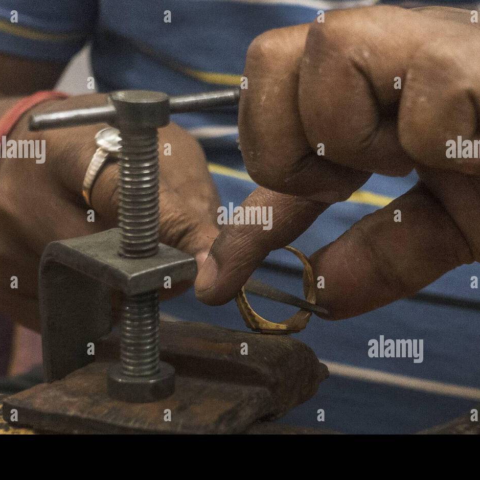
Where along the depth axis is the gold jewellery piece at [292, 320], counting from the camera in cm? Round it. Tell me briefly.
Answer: 31 cm from the camera.
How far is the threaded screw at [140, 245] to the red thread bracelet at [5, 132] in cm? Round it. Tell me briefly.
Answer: That's roughly 13 cm.
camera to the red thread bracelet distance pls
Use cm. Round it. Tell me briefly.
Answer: It's about 39 cm away.
